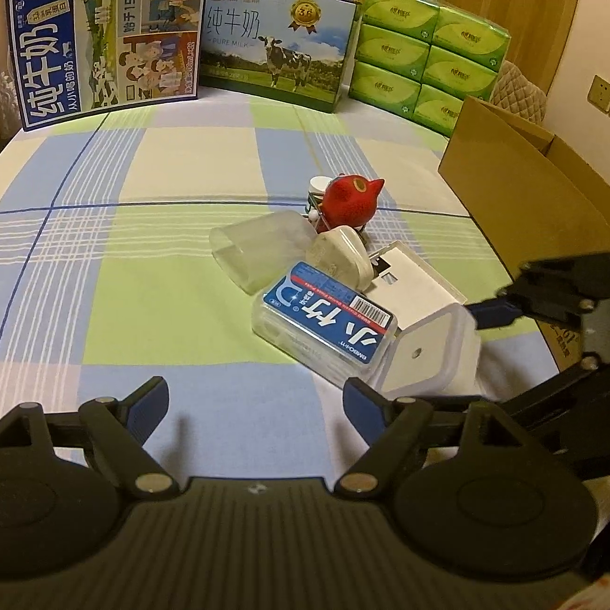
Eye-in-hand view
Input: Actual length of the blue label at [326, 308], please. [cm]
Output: Approximately 7.4 centimetres.
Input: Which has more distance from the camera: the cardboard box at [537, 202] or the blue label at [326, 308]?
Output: The cardboard box is more distant.
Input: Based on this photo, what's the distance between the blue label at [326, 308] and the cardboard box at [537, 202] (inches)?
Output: I get 10.3 inches.
